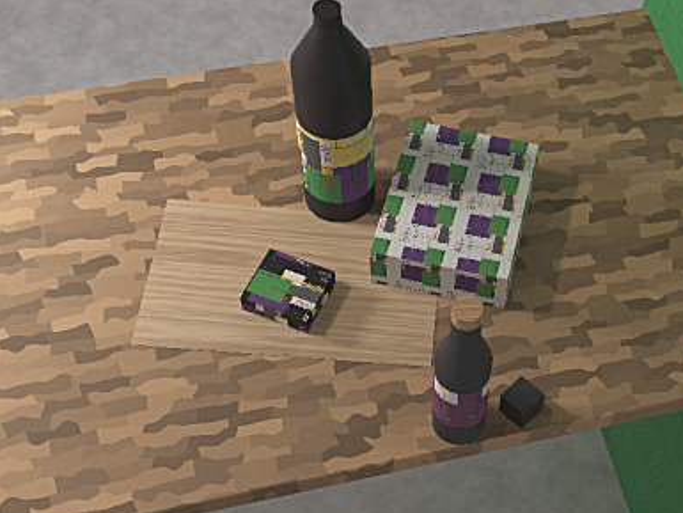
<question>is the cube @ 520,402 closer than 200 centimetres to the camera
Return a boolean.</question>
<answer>true</answer>
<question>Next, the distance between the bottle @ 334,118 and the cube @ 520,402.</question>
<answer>~37 centimetres</answer>
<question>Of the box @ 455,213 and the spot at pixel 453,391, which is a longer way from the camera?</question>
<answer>the box @ 455,213</answer>
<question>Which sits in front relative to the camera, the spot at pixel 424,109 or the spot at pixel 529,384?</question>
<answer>the spot at pixel 529,384</answer>
